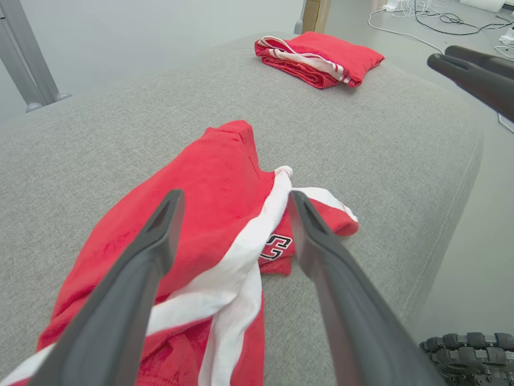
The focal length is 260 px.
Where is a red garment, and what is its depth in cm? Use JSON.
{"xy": [329, 62], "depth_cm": 38.1}
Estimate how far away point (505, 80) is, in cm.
16.1
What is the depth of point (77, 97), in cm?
37.6
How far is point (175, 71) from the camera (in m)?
0.437
